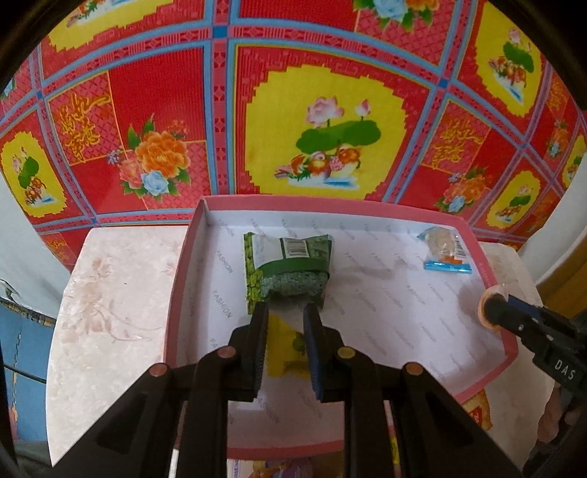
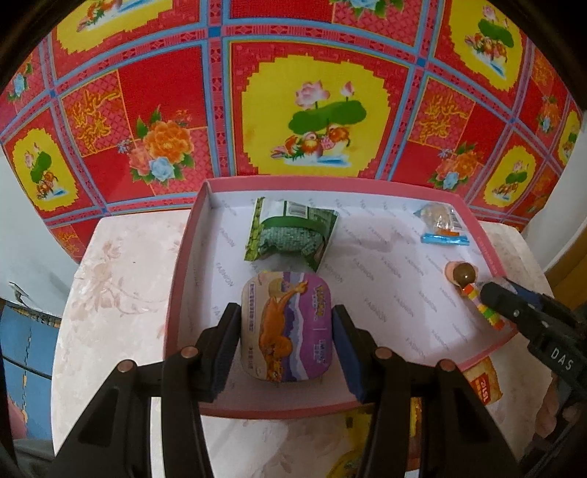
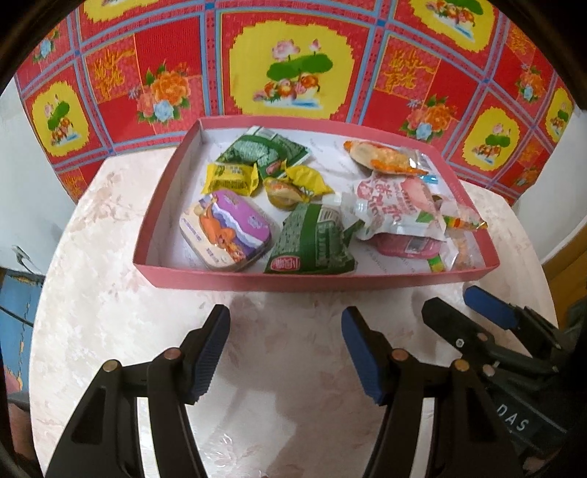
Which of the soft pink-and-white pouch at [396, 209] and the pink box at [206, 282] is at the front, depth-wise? The pink box.
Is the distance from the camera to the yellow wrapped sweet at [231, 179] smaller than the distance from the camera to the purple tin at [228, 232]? No.
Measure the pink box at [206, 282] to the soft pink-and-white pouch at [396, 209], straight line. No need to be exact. 14cm.
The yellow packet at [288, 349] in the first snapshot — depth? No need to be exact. 12cm.
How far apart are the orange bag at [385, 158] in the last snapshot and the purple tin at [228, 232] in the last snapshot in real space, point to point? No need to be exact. 14cm.
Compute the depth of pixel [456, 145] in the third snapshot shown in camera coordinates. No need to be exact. 21cm.
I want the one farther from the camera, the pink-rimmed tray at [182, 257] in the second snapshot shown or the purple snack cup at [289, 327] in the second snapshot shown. The pink-rimmed tray.
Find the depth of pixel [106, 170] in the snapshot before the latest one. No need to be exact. 15cm.
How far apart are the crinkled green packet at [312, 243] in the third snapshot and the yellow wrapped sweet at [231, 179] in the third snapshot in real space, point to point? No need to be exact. 9cm.
